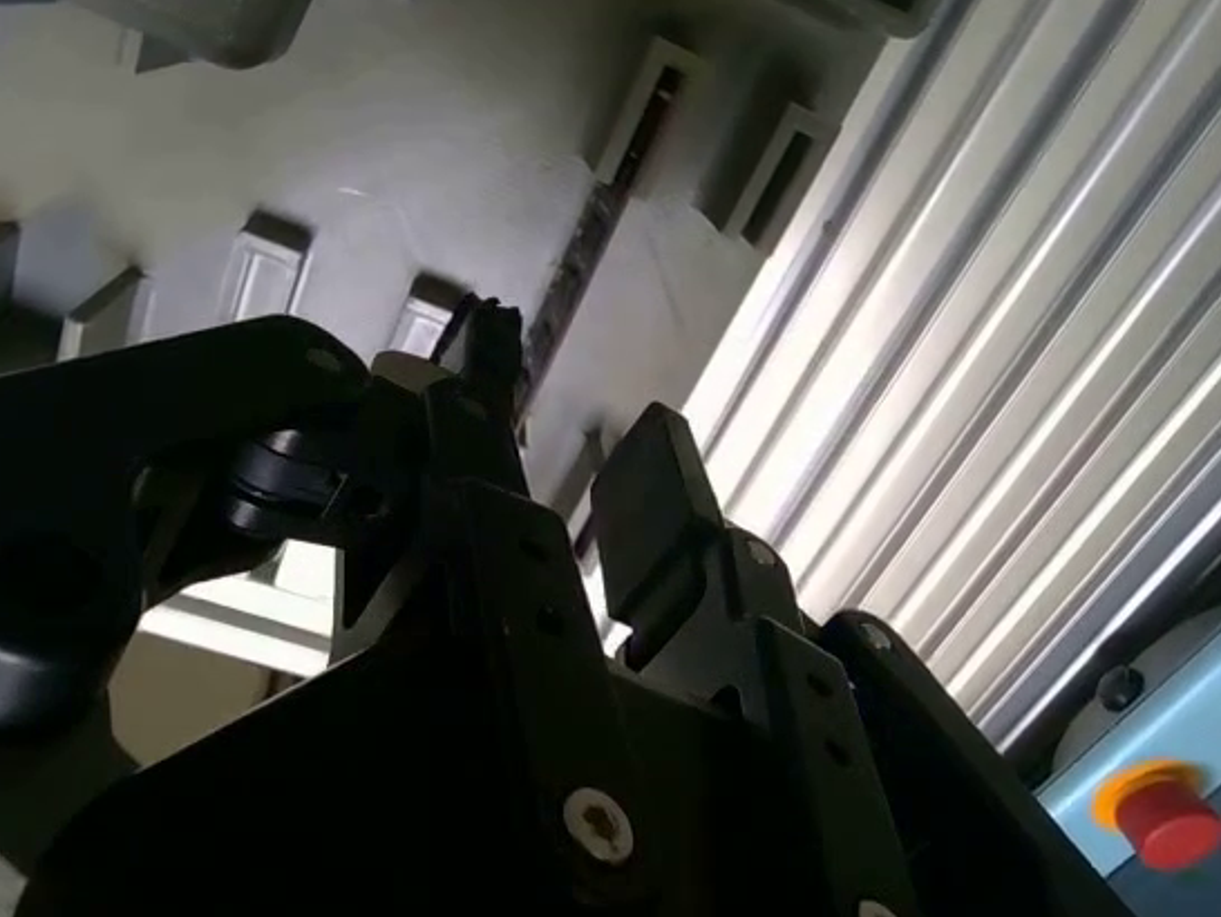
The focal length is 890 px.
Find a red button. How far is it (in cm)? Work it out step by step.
Position in the image: (1170, 824)
Edge pixels: (1135, 847), (1203, 801)
Apparent size = √((1203 - 1135)² + (847 - 801)²) = 82 px
Physical size ≈ 2.7 cm
Distance = focal length · physical size / apparent size = 890 · 2.7 / 82 = 29.3 cm
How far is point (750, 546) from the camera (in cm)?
11.7
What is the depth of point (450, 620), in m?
0.085
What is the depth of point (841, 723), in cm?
8.6
